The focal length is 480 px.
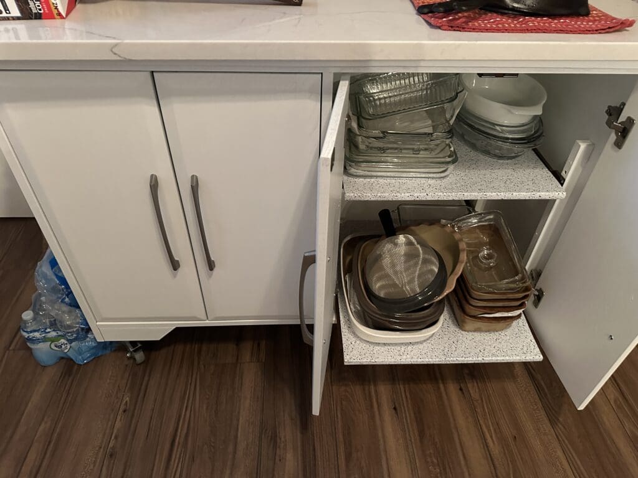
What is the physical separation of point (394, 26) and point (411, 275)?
557mm

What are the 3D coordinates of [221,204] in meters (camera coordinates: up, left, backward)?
(0.07, 0.20, -1.01)

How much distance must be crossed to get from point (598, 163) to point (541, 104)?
180 millimetres

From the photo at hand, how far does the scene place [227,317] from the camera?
4.11 ft

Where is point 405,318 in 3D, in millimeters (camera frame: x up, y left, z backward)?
(-183, -199, -1112)

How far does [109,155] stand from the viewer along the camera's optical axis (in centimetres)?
91

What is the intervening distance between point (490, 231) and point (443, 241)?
16 cm

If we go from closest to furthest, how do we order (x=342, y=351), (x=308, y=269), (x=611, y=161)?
(x=611, y=161)
(x=308, y=269)
(x=342, y=351)

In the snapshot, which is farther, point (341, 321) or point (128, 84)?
point (341, 321)

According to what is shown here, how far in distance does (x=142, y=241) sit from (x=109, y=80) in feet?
1.21

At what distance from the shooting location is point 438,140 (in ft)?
3.51

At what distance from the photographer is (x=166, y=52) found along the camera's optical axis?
2.52ft

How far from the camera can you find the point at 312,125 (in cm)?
89

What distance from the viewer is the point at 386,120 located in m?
1.08

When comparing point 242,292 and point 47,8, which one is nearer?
point 47,8

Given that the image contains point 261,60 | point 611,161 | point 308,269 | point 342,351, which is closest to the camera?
point 261,60

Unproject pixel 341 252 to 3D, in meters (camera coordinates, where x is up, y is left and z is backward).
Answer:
(-0.04, -0.06, -1.28)

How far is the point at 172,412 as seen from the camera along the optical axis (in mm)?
1261

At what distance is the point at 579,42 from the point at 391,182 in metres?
0.43

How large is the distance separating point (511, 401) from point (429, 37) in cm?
98

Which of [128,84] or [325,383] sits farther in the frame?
[325,383]

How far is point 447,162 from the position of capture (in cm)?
108

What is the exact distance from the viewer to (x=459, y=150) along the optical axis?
3.83 ft
